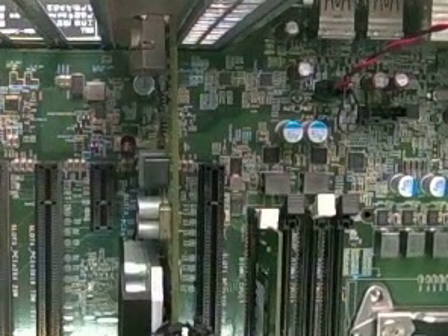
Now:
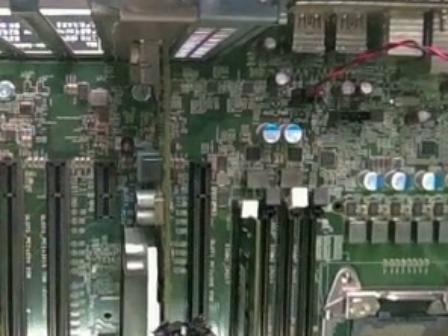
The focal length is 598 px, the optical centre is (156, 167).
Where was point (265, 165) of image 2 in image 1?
[285, 168]
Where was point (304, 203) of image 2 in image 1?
[332, 212]
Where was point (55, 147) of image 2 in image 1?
[45, 147]
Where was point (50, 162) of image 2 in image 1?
[40, 165]
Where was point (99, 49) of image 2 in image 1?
[95, 35]
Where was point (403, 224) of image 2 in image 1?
[442, 235]
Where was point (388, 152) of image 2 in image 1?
[424, 153]
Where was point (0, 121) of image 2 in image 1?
out of view
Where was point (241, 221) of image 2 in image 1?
[258, 232]
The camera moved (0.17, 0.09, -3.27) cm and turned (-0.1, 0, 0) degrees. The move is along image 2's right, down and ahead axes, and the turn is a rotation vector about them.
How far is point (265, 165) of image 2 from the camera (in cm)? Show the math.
Match in image 1: (285, 168)
Lens distortion: small
Corrected for the turn = (285, 168) rotated by (0.1, 0, 0) degrees = (285, 167)
Parallax in x = 285 − 265 = 20 px
Pixels from centre = 285 − 156 = 129 px
Depth = (focal length × move right − pixels from centre × move ahead) / parallax = (598 × 0.17 − 129 × (-3.27)) / 20 = (101.66 − (-421.83)) / 20 = 523.49 / 20 = 26.2 cm
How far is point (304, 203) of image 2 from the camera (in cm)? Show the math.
Match in image 1: (332, 212)
Lens distortion: small
Corrected for the turn = (332, 212) rotated by (0.1, 0, 0) degrees = (332, 211)
Parallax in x = 332 − 304 = 28 px
Pixels from centre = 332 − 156 = 176 px
Depth = (focal length × move right − pixels from centre × move ahead) / parallax = (598 × 0.17 − 176 × (-3.27)) / 28 = (101.66 − (-575.52)) / 28 = 677.18 / 28 = 24.2 cm
